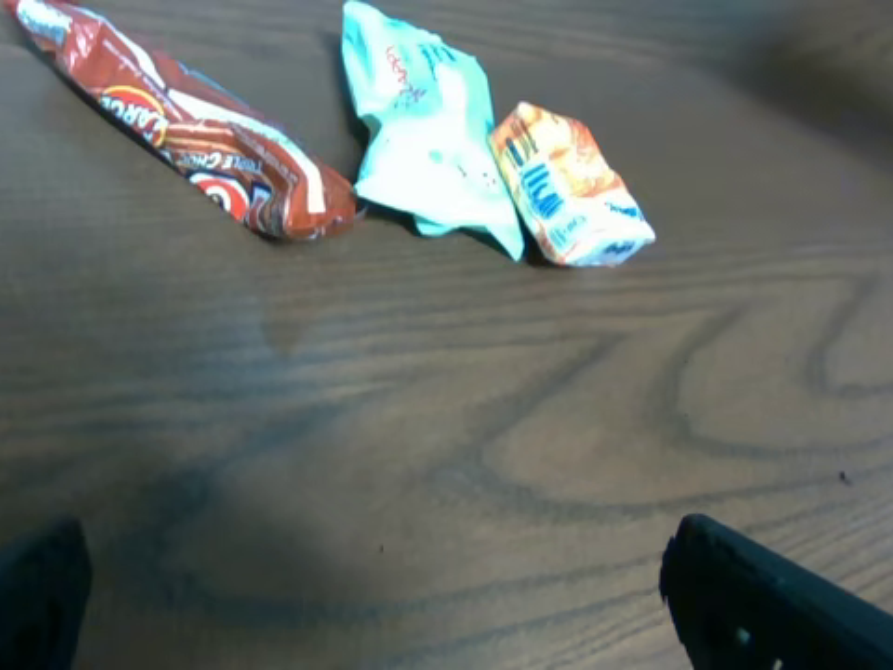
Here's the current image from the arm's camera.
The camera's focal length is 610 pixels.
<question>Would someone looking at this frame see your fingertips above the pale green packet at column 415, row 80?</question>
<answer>no</answer>
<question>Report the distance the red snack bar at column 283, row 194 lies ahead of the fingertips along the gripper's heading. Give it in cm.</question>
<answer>about 14.8 centimetres</answer>
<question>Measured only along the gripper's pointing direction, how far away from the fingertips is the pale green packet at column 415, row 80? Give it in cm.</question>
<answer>about 22.0 centimetres</answer>
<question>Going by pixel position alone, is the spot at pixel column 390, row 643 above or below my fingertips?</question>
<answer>below</answer>
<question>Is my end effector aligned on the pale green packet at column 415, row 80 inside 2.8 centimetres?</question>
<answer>no</answer>
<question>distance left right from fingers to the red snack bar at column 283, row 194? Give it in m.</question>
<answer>0.031 metres to the left</answer>
